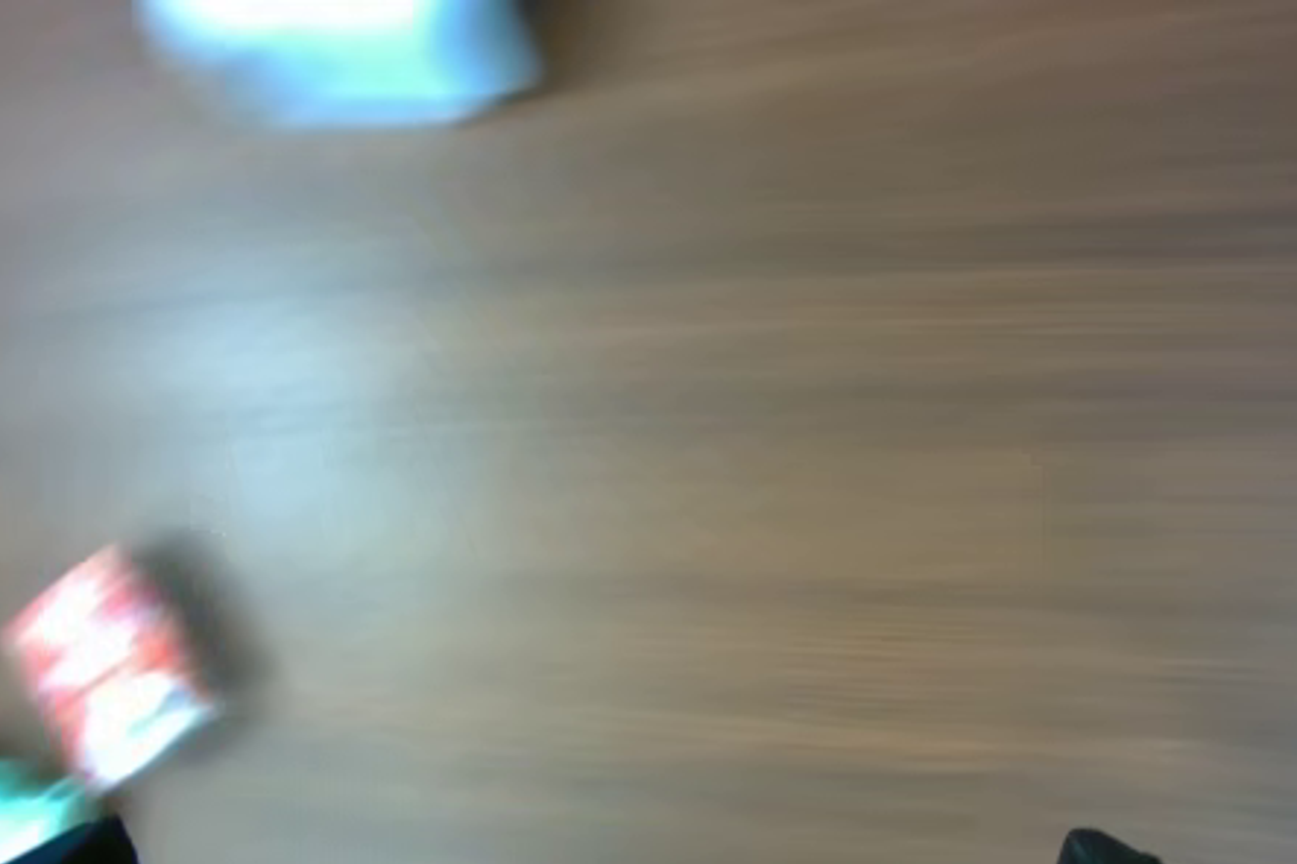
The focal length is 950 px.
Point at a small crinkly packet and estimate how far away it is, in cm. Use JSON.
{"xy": [95, 639], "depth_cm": 33.7}
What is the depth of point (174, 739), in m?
0.330
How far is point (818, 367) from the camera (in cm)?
29.3
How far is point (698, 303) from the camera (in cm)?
30.1
